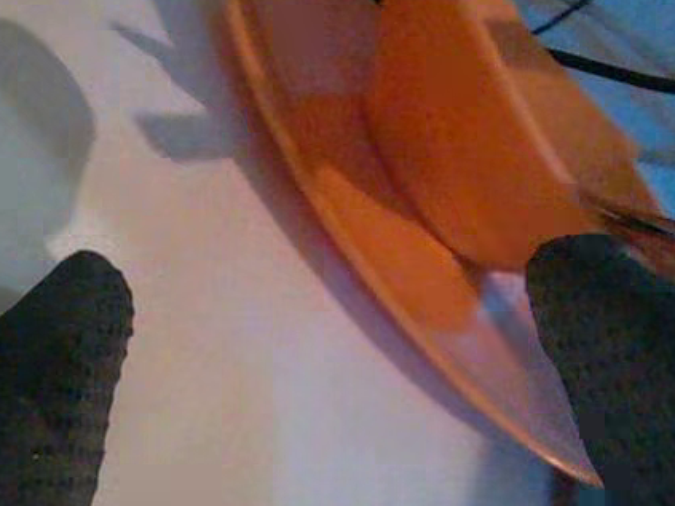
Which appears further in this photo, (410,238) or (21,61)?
(410,238)

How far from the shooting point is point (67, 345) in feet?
0.235

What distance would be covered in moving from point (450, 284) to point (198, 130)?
0.312 feet

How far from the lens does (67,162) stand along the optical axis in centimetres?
11.6

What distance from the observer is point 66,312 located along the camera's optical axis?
2.97 inches

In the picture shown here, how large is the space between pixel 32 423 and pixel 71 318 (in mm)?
15

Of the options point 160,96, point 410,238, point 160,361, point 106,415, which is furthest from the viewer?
point 410,238

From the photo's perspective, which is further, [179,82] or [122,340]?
[179,82]

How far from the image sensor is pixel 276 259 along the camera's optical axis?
5.78 inches

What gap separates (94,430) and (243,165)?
0.089 meters

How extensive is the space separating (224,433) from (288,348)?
27 mm

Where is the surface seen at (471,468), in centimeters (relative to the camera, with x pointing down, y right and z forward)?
(5.4, 3.3, 16.5)

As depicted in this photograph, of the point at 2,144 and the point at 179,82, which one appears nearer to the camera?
the point at 2,144

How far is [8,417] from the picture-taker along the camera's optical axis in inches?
2.41

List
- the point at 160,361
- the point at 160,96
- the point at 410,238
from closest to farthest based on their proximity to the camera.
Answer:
1. the point at 160,361
2. the point at 160,96
3. the point at 410,238

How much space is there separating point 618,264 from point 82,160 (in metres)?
0.093

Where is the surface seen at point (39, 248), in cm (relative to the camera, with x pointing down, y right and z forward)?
(-0.1, -4.9, 10.2)

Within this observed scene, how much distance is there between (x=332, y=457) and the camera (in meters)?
0.131

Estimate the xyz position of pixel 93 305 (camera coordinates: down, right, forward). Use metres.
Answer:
(0.007, -0.031, 0.080)

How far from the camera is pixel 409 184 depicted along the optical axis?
0.206 meters

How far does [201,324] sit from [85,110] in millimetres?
50

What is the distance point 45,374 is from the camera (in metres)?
0.067

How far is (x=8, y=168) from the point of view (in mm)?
105
